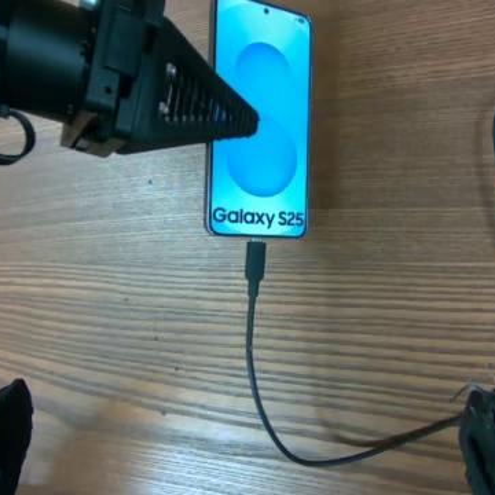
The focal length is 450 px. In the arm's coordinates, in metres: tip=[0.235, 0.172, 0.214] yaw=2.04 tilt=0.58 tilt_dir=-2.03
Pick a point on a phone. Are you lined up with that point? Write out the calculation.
Phone: at (261, 33)
Where the gripper would land: (367, 305)
Gap right in the picture: about -0.057 m
Gap up in the picture: about 0.170 m
Picture right, in the arm's axes = (cos(yaw), sin(yaw)) = (cos(2.04), sin(2.04)) = (-0.452, 0.892)
Picture up, in the arm's axes = (-sin(yaw), cos(yaw)) = (-0.892, -0.452)
Move = gap right * picture right + gap up * picture up = -0.057 * (-0.452, 0.892) + 0.170 * (-0.892, -0.452) = (-0.126, -0.128) m
Target = tip + move = (0.235, 0.172) + (-0.126, -0.128) = (0.109, 0.044) m
Length of the move = sqrt((-0.126)^2 + (-0.128)^2) = 0.180 m
Lined up (within 0.02 m)? 0.180 >= 0.02, so no
